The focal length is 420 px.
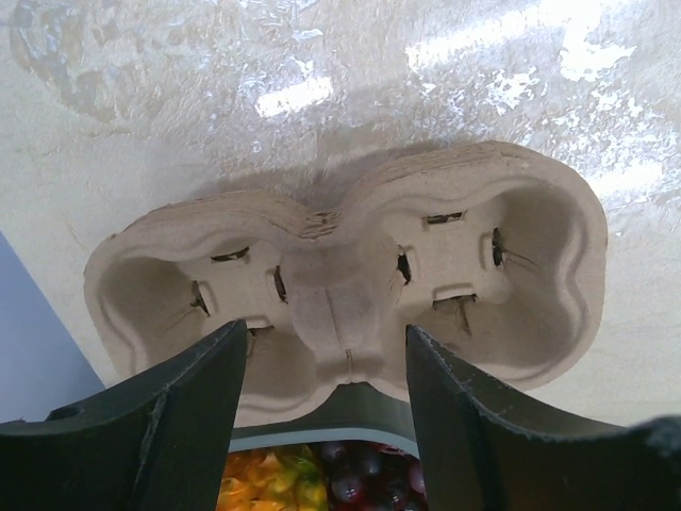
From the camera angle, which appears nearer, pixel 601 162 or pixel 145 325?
pixel 145 325

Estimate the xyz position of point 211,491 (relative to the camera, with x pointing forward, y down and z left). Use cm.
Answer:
(10.5, 5.9, 3.5)

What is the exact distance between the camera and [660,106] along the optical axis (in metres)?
0.208

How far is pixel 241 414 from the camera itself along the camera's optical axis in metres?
0.194

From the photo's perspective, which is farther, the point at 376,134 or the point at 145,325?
the point at 376,134

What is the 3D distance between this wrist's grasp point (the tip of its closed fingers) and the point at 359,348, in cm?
4.0

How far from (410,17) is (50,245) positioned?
247mm

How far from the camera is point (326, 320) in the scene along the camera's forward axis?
17.0 centimetres

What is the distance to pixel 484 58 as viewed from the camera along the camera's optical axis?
0.665 ft

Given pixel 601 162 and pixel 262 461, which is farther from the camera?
pixel 262 461

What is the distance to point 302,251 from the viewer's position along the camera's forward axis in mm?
164

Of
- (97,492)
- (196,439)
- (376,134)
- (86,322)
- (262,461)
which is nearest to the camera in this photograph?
(97,492)

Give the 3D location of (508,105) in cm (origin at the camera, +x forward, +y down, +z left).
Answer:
(21.1, -7.8, -8.2)

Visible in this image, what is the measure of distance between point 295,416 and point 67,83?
0.681 feet

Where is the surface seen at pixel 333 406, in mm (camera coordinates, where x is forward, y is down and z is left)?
(242, 86, 8)

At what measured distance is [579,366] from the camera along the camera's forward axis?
0.900ft

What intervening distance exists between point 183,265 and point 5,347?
0.545ft

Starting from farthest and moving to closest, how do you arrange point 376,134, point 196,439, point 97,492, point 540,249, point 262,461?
point 262,461 > point 376,134 > point 540,249 > point 196,439 > point 97,492

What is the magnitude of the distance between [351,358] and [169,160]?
0.148 m

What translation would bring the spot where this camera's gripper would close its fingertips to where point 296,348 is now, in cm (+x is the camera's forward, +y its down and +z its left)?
(5.7, 2.0, 1.7)

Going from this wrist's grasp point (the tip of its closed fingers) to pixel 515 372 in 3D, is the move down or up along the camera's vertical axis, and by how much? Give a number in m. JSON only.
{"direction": "down", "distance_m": 0.025}

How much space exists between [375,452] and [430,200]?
7.02 inches

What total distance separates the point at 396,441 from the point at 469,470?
0.161 m

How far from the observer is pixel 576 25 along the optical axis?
0.195 m

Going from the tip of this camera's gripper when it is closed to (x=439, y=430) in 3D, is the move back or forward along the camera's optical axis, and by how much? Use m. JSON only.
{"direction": "back", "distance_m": 0.056}

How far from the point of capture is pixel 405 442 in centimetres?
22.1

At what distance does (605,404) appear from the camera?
28.6 cm
